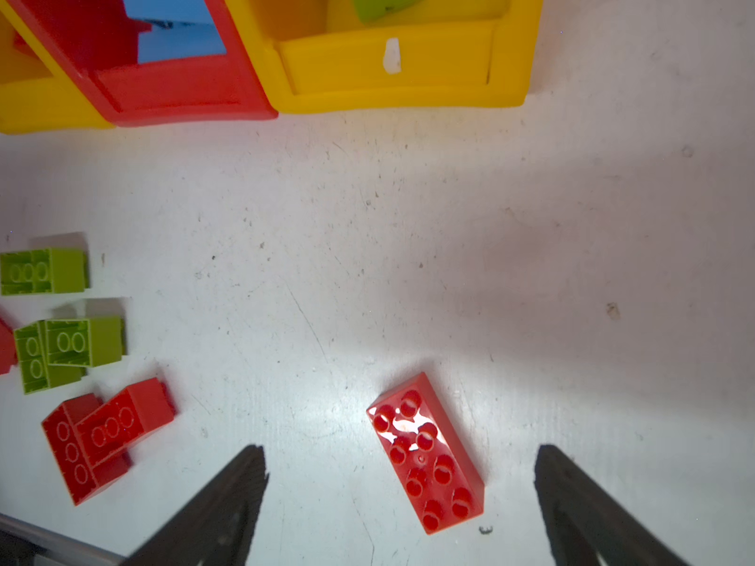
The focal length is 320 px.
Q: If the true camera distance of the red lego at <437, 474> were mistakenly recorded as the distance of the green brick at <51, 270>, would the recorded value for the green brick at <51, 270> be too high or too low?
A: Too low
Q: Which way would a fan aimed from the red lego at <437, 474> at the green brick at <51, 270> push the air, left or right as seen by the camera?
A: Left
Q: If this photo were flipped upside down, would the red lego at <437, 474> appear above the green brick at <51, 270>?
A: Yes
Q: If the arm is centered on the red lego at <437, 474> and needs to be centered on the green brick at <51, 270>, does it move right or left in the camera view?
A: Left
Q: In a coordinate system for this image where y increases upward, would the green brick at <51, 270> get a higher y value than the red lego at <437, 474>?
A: Yes
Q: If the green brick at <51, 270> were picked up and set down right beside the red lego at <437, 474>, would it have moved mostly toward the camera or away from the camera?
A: Toward the camera
